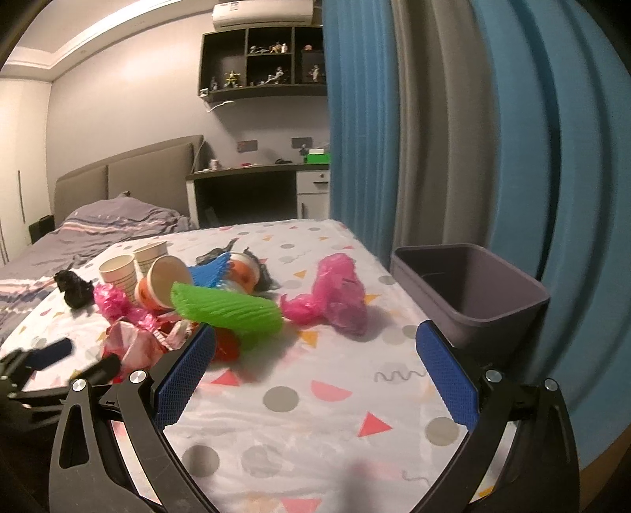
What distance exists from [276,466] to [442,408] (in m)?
0.152

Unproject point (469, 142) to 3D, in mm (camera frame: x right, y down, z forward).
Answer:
(321, -240, 388)

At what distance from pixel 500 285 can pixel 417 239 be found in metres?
0.259

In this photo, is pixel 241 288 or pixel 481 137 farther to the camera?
pixel 481 137

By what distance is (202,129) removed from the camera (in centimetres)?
168.5

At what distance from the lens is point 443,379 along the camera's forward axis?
0.076 m

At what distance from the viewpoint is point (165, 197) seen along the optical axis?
1.550 meters

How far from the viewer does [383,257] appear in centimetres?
75.7

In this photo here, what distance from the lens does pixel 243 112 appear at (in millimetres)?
1708

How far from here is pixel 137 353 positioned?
16.2 centimetres

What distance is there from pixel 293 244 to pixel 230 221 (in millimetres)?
1358

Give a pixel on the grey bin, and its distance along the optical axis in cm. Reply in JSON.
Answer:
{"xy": [473, 292], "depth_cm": 45.1}

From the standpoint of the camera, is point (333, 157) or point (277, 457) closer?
point (277, 457)

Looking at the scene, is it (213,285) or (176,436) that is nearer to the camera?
(176,436)

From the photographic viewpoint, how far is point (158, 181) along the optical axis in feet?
5.009

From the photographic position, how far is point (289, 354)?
0.823ft

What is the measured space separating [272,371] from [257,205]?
5.278 ft

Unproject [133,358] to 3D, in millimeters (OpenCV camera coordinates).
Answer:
(-160, 89, 158)
